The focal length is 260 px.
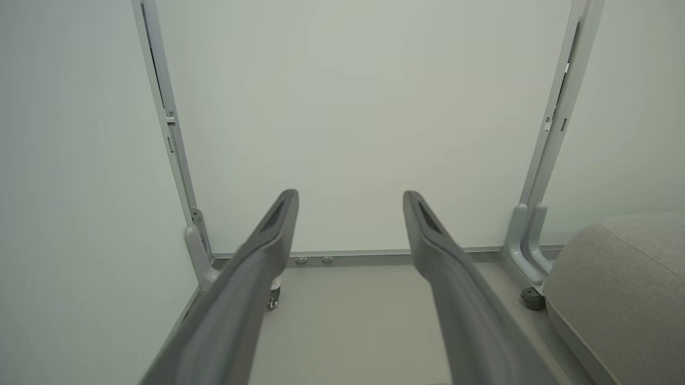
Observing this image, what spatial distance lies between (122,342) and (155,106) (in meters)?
0.41

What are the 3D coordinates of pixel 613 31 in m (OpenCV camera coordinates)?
(0.646, -0.369, 0.582)

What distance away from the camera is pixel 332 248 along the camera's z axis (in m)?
0.80

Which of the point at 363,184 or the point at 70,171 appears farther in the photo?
the point at 363,184

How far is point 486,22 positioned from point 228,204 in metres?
0.77

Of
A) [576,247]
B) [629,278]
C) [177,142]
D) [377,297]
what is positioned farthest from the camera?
[377,297]

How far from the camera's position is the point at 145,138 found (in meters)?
0.46

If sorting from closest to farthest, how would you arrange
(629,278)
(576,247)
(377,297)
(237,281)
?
(237,281) < (629,278) < (576,247) < (377,297)

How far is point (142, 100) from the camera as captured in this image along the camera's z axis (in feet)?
1.48

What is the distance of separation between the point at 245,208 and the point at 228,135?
8.15 inches

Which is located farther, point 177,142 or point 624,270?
point 177,142

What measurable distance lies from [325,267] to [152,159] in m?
0.56

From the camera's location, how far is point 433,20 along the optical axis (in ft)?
1.85

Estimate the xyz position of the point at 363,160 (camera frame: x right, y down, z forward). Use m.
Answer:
(0.055, -0.066, 0.687)

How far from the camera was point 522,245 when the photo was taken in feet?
2.62

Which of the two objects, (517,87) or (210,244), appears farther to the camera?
(210,244)

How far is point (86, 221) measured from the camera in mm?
348

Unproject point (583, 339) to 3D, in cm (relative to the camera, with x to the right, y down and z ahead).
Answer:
(47.2, 30.3, 48.7)

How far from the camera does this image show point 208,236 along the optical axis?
0.75 m

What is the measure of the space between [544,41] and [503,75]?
0.12 meters

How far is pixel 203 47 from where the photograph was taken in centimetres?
55.4

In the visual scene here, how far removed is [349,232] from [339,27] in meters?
0.53

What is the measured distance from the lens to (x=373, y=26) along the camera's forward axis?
563mm
